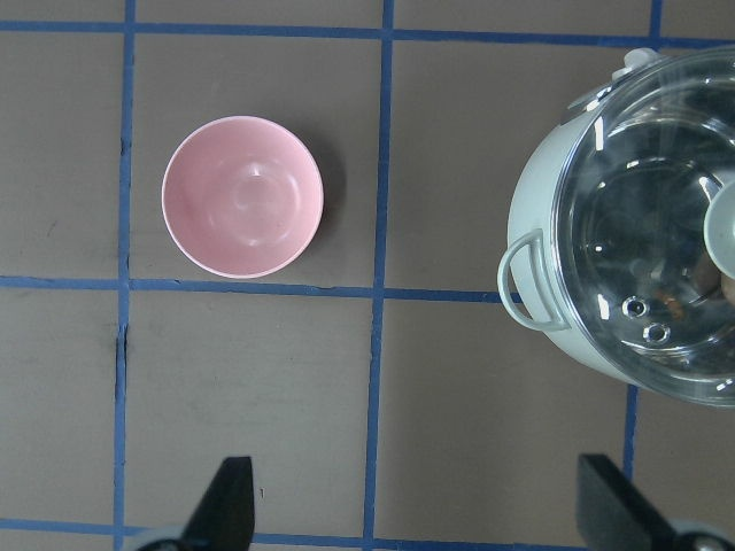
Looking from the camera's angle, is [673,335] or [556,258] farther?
[673,335]

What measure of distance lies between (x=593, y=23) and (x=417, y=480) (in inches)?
17.84

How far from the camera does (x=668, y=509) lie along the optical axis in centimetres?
49.6

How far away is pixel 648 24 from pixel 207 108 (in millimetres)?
412

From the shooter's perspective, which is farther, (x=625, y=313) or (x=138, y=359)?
(x=138, y=359)

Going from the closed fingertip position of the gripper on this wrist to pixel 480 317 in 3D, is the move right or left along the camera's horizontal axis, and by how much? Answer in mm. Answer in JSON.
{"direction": "right", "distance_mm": 89}

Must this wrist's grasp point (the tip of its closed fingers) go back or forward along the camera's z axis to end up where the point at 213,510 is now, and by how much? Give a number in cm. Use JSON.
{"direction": "back", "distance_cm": 4.4}

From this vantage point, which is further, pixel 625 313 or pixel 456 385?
pixel 456 385

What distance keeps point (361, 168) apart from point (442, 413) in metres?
0.242

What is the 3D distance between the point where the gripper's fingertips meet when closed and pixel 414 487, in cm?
37.1

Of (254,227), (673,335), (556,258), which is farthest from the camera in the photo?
(254,227)

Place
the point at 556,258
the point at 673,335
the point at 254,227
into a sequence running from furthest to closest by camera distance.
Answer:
the point at 254,227
the point at 673,335
the point at 556,258

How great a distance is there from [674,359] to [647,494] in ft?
0.576

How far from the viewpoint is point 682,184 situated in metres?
0.443

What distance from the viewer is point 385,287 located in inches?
19.55

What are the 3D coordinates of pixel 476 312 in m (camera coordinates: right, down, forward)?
(0.096, 0.036, 0.495)

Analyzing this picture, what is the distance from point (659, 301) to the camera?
1.439ft

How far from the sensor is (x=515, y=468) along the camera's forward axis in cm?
49.9

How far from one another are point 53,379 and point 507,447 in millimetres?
436

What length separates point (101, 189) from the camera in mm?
500

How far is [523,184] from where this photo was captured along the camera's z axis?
0.437 meters

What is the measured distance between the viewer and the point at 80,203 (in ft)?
1.644

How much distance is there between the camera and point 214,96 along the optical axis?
1.622 feet

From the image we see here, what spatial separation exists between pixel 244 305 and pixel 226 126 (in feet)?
0.536

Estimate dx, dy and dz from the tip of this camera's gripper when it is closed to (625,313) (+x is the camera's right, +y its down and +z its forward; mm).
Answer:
(194, -26, 273)

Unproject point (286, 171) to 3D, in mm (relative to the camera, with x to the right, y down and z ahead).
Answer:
(-77, -92, 476)

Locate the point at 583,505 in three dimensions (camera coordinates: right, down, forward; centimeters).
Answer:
(5.6, 6.2, 14.2)
